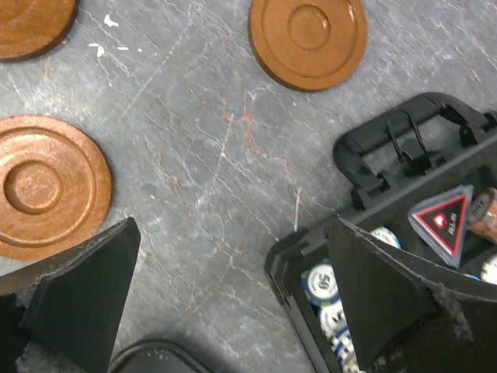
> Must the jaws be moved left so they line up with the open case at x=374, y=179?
nope
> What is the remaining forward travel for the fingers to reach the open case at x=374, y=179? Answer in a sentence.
Ignoring sideways offset, the open case at x=374, y=179 is ahead of the fingertips along the gripper's pointing direction by 9.7 cm.
